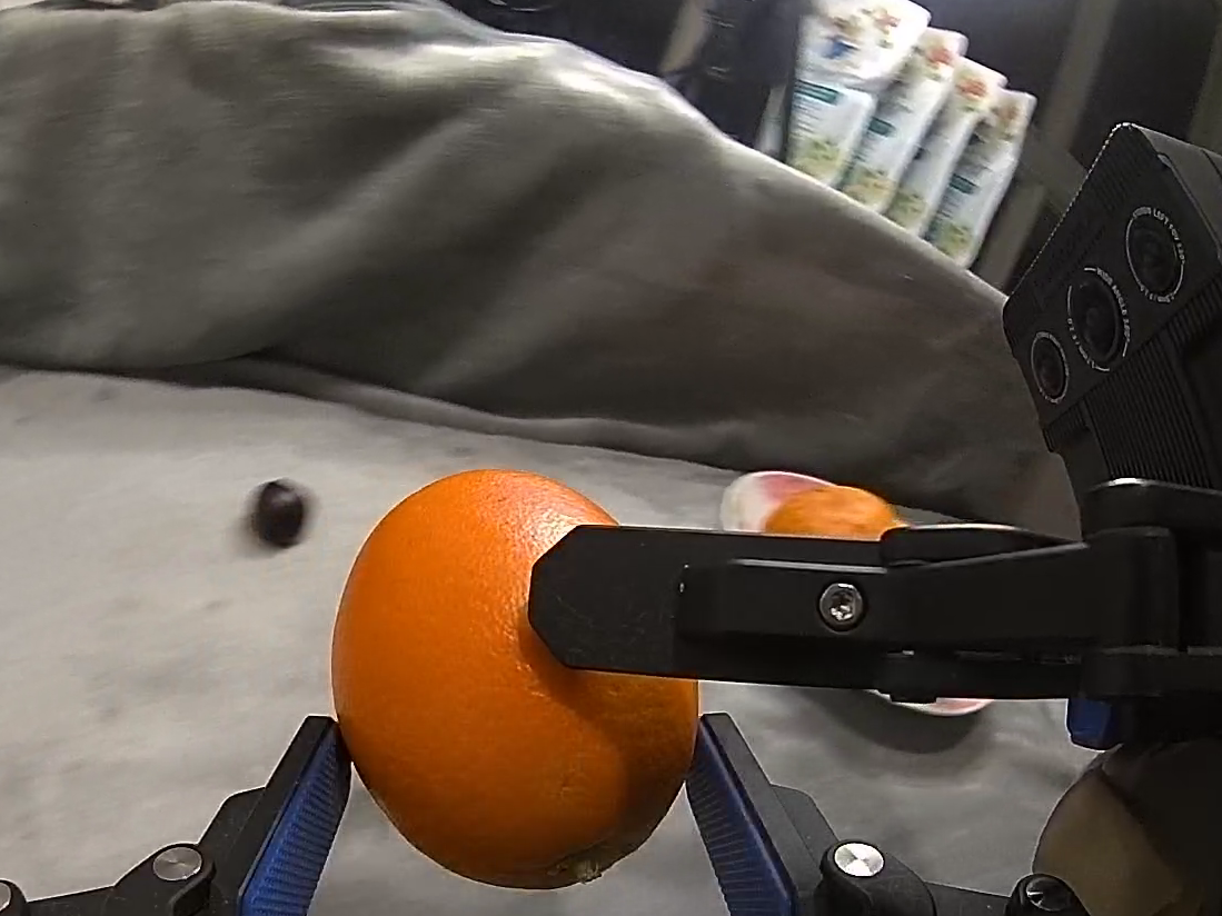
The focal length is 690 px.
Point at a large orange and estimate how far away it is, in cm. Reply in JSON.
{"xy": [486, 700], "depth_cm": 9.5}
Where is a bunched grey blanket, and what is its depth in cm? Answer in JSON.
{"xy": [367, 211], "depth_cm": 28.4}
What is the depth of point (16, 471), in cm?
23.4
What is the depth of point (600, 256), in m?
0.334
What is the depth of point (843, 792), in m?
0.236
